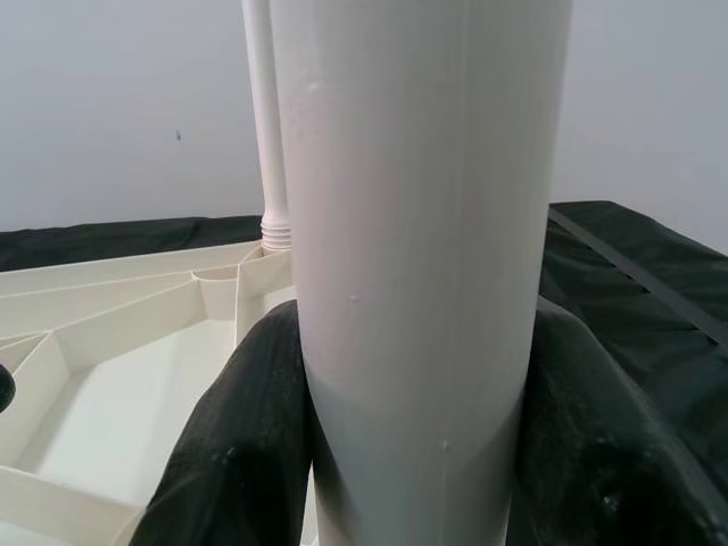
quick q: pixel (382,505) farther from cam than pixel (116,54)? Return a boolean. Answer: false
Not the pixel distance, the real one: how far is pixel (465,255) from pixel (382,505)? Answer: ~1.6 in
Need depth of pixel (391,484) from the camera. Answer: About 2.6 in from the camera.
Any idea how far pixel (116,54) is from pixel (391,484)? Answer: I get 24.6 in.
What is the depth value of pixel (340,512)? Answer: It's roughly 2.9 in from the lens.
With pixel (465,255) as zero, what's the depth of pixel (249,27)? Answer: By about 10.3 in.
